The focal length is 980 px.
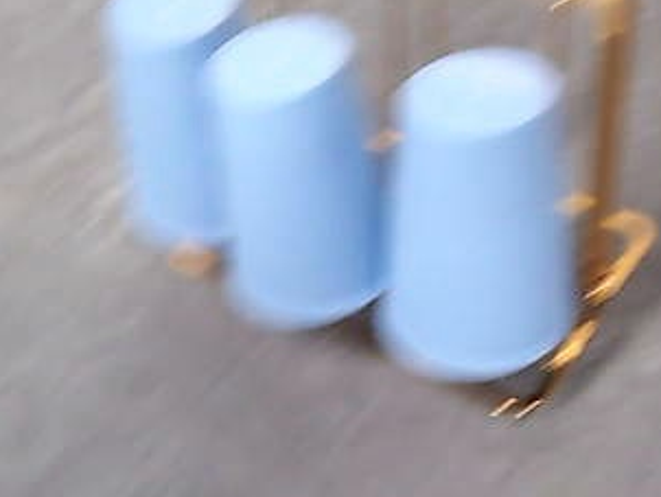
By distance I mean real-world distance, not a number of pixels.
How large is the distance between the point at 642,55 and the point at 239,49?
301 millimetres

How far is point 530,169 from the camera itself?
0.349m

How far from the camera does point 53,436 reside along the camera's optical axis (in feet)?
1.559

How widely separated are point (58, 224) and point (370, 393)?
23.4 centimetres

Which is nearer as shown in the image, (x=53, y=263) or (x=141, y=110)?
(x=141, y=110)

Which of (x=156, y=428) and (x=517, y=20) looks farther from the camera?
(x=517, y=20)

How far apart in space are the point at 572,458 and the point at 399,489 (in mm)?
75

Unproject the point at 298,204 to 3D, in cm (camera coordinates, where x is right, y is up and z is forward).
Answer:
(-1.3, 1.7, 39.3)

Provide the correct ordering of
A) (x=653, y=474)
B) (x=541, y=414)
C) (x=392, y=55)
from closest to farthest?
(x=653, y=474) < (x=541, y=414) < (x=392, y=55)

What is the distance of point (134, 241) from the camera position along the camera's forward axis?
0.564 meters

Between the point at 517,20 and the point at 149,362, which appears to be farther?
the point at 517,20

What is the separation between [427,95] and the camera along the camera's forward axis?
35.9cm

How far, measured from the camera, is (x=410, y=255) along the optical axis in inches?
14.73

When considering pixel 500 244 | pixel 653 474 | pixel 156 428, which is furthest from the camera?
pixel 156 428

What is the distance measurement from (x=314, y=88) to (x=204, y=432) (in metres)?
0.178

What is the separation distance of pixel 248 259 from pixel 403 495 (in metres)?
0.121

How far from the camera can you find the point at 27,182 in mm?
620

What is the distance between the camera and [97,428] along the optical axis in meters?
0.475

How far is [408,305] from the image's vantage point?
0.386 m

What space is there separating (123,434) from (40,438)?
1.64 inches

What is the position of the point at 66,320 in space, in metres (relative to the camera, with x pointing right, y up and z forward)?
(-0.140, -0.039, 0.530)

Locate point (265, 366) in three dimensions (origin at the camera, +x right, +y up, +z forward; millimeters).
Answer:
(-32, -58, 483)

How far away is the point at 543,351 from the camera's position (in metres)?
0.396
